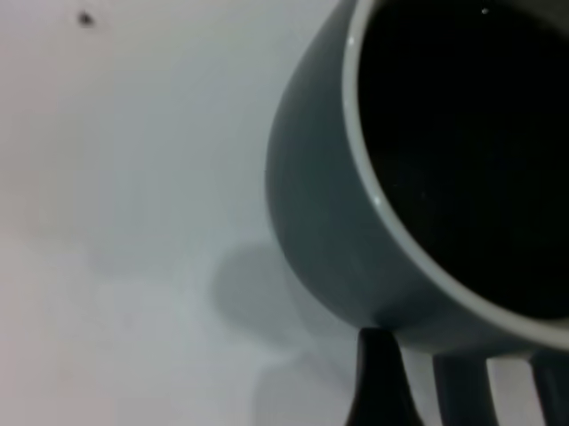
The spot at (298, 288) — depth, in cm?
17.9 cm

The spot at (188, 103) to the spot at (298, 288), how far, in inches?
2.8 in

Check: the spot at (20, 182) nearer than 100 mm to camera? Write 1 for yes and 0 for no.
0

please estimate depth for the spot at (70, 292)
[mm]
170 mm

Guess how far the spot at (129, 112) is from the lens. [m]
0.179 m

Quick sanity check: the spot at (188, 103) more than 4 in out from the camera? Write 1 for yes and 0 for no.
1

